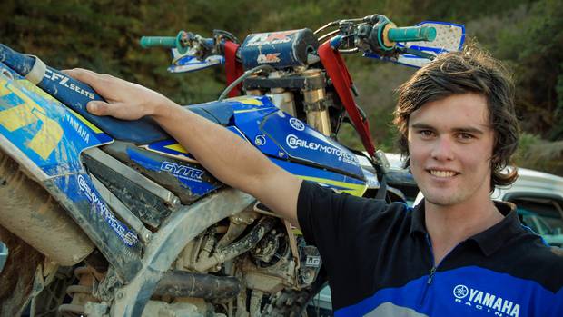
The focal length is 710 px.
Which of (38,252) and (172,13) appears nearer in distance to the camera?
(38,252)

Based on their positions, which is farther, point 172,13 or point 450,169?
point 172,13

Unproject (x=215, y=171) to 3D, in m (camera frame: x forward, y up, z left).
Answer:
(2.66, -0.05, 0.25)

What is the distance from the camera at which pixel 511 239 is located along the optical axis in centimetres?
234

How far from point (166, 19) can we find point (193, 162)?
43.9ft

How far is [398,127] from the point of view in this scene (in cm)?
283

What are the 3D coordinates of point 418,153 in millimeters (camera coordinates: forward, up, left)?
(2479, 16, -478)

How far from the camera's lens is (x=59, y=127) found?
223 cm

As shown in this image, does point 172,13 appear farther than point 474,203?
Yes

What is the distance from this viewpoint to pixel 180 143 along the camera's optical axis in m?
2.63

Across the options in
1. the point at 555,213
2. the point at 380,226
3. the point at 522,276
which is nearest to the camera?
the point at 522,276

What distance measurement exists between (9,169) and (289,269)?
4.21 feet

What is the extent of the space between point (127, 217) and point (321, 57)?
1.33m

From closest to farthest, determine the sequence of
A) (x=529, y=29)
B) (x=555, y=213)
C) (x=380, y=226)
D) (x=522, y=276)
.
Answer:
(x=522, y=276) → (x=380, y=226) → (x=555, y=213) → (x=529, y=29)

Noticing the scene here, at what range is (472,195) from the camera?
95.4 inches

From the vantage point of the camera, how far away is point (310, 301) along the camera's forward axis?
331cm

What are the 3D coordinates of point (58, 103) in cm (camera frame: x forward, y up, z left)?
(231, 18, 73)

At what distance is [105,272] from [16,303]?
44 centimetres

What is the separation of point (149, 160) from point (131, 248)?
1.05 feet

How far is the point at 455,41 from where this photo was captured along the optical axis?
3.30m

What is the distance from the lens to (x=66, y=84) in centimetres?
238

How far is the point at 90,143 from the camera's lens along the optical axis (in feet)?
7.72

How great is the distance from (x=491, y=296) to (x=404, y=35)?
139 centimetres
